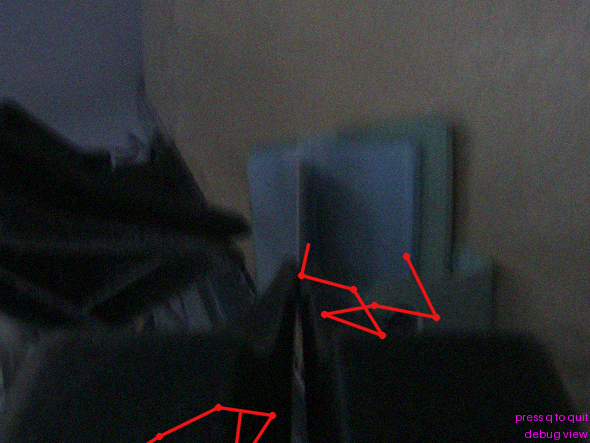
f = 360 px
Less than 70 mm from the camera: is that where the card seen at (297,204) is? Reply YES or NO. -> NO.
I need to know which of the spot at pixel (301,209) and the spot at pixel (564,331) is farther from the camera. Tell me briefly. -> The spot at pixel (301,209) is deeper.
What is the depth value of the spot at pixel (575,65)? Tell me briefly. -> 83 mm or so.
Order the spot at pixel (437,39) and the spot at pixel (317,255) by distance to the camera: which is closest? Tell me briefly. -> The spot at pixel (437,39).
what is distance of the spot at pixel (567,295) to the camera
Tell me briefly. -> It's 90 mm away.
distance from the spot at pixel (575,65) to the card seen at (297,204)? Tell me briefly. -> Close to 118 mm.
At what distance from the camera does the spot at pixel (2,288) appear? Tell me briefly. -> It's 161 mm away.
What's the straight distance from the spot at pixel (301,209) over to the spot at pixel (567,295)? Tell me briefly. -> roughly 110 mm
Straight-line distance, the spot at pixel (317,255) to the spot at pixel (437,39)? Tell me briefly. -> Around 104 mm, point to point.
